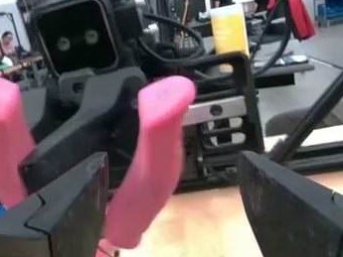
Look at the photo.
Q1. How far left or right should I steer the arm to line up with the pink-handled scissors seen at (x=154, y=158), in cm?
A1. 0.6 cm left.

Q2. From the gripper's perspective, how far above or below its aim is the pink-handled scissors seen at (x=154, y=158), in cm?
A2. 0.8 cm up.

